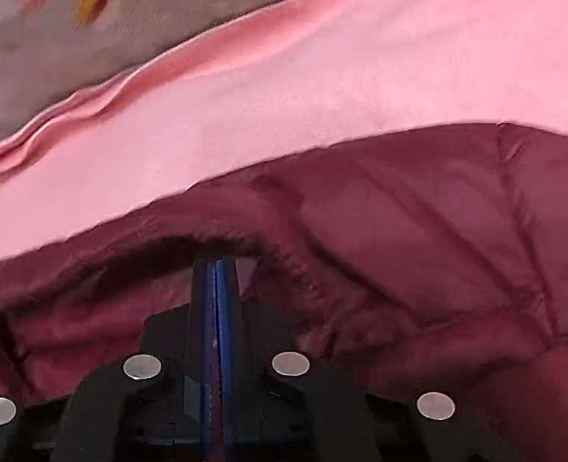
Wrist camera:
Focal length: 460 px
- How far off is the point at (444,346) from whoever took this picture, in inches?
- 5.0 inches
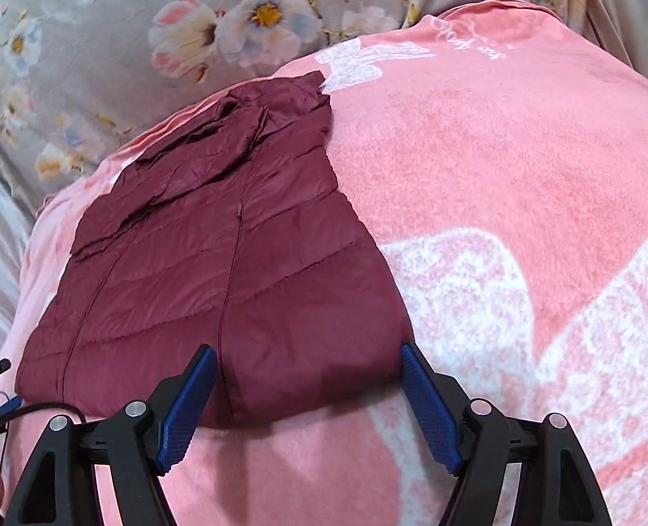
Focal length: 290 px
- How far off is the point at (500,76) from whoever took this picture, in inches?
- 10.2 inches
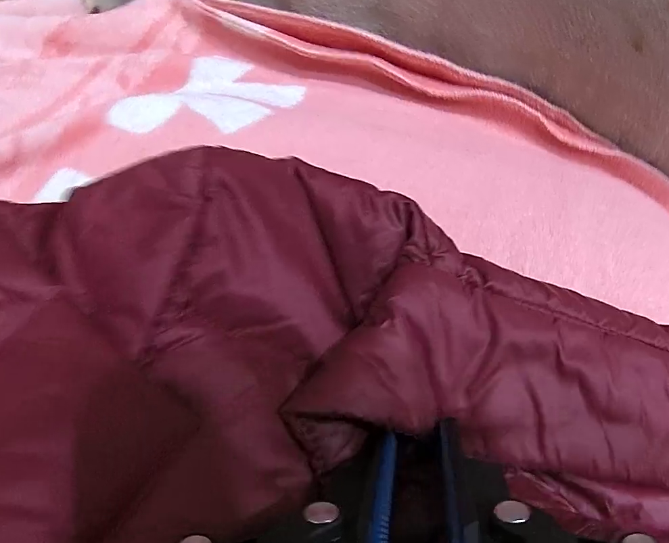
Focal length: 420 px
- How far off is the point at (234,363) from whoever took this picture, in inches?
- 4.5 inches
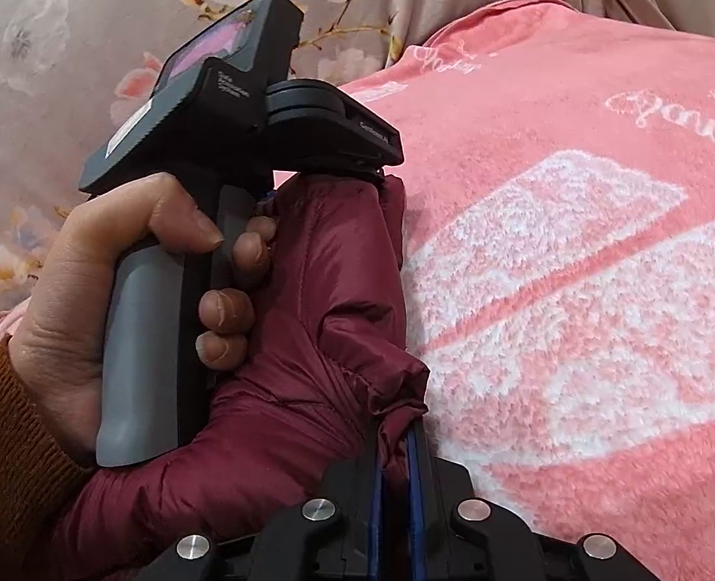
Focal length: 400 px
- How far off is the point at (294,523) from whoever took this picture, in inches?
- 2.7 inches
